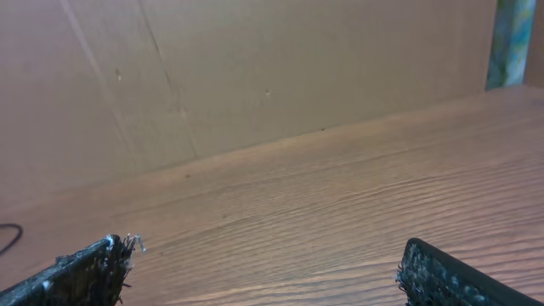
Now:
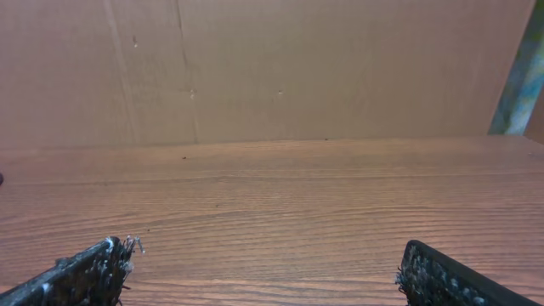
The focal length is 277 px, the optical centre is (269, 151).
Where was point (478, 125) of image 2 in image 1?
[473, 83]
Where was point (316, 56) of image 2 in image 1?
[295, 50]
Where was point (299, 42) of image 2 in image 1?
[275, 40]
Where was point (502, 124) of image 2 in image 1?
[499, 77]
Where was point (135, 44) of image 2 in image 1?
[119, 76]
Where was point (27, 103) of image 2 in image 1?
[31, 153]
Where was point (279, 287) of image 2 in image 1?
[294, 285]
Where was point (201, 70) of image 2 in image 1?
[186, 87]
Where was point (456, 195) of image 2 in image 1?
[461, 158]
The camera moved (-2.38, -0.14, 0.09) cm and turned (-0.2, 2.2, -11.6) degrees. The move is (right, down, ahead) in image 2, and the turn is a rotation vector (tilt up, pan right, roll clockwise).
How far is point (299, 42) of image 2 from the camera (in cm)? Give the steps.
Same point in image 1: (275, 40)
Lens distortion: small
Corrected for the turn = (275, 40) rotated by (0.2, -2.2, 11.6) degrees = (287, 41)
Shift in x = 287 - 299 = -12 px
Pixels from centre = 287 - 269 = 18 px
Depth = (focal length * move right - pixels from centre * move ahead) / shift = (277 * (-2.38) - 18 * 0.09) / (-12) = (-659.26 - 1.62) / (-12) = -660.88 / (-12) = 55.1 cm
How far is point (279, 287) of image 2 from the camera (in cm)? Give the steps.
Same point in image 1: (294, 285)
Lens distortion: small
Corrected for the turn = (294, 285) rotated by (0.2, -2.2, 11.6) degrees = (256, 285)
Shift in x = 256 - 279 = -23 px
Pixels from centre = 256 - 269 = -13 px
Depth = (focal length * move right - pixels from centre * move ahead) / shift = (277 * (-2.38) - (-13) * 0.09) / (-23) = (-659.26 - (-1.17)) / (-23) = -658.09 / (-23) = 28.6 cm
